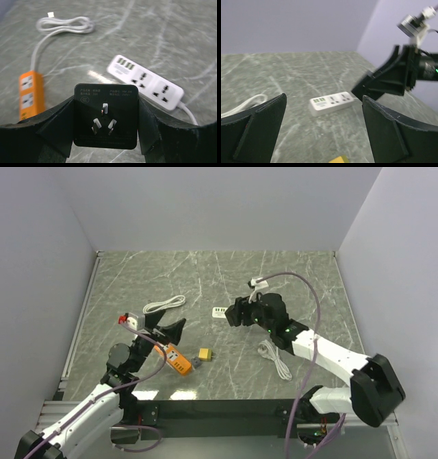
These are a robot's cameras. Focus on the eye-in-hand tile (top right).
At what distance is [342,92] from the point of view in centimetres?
48.4

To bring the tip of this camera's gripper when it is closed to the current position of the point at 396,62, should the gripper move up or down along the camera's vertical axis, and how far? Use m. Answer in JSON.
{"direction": "up", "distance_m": 0.056}

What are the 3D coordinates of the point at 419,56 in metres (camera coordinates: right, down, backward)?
(0.175, -0.050, -0.254)

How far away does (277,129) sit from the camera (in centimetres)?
12.6

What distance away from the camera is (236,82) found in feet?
1.354

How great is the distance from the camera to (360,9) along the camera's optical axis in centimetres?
76.0

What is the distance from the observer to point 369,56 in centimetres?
91.1

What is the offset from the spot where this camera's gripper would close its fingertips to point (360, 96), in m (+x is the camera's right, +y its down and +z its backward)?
(0.080, 0.015, -0.160)

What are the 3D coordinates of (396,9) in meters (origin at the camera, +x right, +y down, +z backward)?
(0.374, -0.406, -0.732)

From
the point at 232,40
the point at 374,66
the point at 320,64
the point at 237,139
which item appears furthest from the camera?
the point at 374,66

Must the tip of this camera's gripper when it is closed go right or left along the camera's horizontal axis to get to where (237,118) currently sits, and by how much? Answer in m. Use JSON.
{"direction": "left", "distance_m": 0.051}

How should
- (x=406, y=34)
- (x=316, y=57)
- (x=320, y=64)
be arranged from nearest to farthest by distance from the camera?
1. (x=406, y=34)
2. (x=320, y=64)
3. (x=316, y=57)

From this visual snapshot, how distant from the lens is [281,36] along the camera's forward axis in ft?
1.959

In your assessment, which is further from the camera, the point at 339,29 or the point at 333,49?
the point at 333,49

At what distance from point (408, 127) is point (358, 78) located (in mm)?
618

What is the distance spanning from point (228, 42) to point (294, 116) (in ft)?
1.283

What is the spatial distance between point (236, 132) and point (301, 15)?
0.616 m

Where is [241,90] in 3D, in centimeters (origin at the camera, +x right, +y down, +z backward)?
(-26.2, 2.5, -39.5)

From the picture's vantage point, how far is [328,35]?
2.459 feet

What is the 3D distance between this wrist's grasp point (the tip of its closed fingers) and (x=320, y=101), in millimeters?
273

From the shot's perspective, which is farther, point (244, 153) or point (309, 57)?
point (309, 57)

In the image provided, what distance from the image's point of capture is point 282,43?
0.620 metres

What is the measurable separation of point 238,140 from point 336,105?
14.34 inches

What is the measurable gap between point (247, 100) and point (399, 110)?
0.556 meters

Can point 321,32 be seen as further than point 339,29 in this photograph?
No

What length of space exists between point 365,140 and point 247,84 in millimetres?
404

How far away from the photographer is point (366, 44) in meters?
0.919
